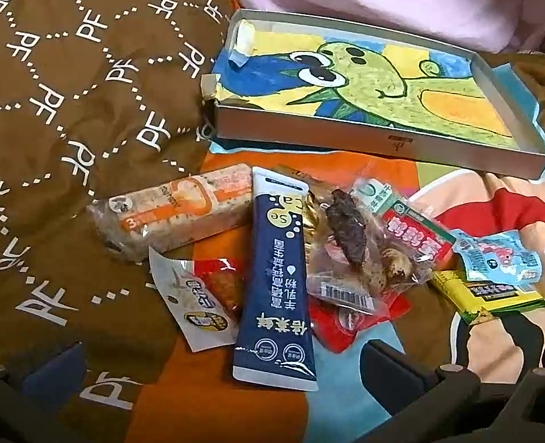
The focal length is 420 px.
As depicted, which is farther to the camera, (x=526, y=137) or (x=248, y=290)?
(x=526, y=137)

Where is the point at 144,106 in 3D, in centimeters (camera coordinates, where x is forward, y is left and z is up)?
(32.8, 10.2, 9.5)

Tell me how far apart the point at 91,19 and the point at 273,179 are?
0.240m

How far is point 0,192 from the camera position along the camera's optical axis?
0.252 m

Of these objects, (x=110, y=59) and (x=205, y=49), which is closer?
(x=110, y=59)

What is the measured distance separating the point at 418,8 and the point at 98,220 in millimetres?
581

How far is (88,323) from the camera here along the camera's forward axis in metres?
0.189

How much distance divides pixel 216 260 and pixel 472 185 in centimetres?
27.0

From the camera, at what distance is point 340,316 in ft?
0.829

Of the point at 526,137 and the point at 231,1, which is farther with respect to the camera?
the point at 231,1

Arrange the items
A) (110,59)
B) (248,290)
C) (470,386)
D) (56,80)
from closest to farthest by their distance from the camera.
(470,386) < (248,290) < (56,80) < (110,59)

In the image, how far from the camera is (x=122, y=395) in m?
0.154

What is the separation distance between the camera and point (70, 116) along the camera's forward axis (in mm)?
314

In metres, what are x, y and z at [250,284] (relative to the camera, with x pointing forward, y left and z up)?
(0.237, 0.012, -0.035)

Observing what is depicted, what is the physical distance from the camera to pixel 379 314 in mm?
262

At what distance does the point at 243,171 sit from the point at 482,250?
20.1cm

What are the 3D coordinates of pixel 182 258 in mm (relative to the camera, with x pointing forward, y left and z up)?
(270, 58, -24)

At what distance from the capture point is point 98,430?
0.458 feet

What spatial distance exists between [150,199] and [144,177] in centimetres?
5.4

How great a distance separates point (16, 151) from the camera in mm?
271

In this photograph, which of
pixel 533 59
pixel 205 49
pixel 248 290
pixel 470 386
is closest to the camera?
pixel 470 386

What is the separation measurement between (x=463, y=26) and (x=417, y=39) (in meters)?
0.130

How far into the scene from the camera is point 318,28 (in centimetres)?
53.8
